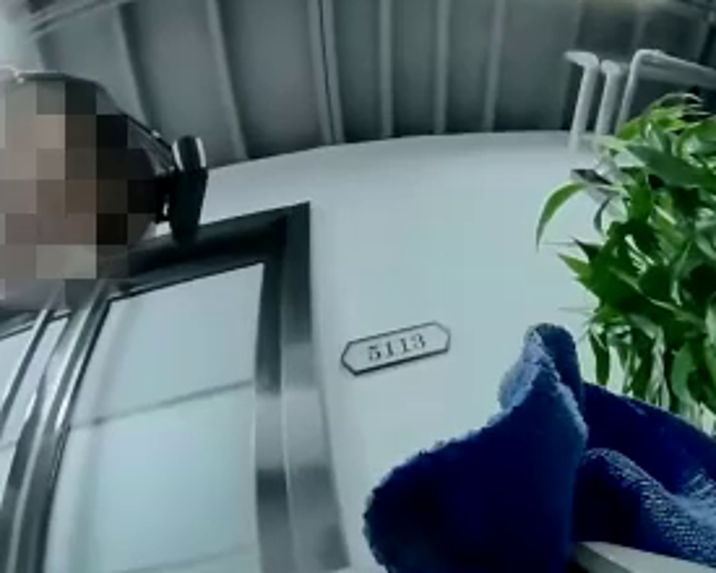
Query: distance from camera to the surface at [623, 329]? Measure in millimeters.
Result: 595 mm
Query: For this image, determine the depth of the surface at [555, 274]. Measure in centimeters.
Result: 107.6 cm
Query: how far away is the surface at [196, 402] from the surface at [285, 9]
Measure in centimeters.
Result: 174.7 cm
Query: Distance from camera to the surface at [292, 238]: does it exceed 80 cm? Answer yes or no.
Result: yes
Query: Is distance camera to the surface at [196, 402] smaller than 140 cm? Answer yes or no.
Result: yes
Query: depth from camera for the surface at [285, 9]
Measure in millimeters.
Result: 1821 mm
